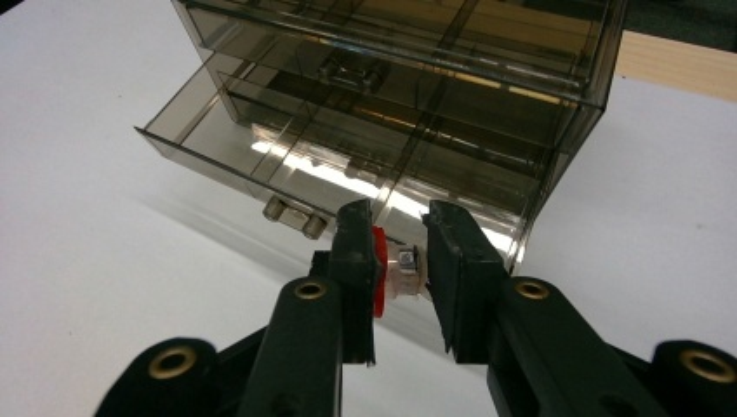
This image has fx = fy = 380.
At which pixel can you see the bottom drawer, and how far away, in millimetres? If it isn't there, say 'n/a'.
[252, 164], 279 millimeters

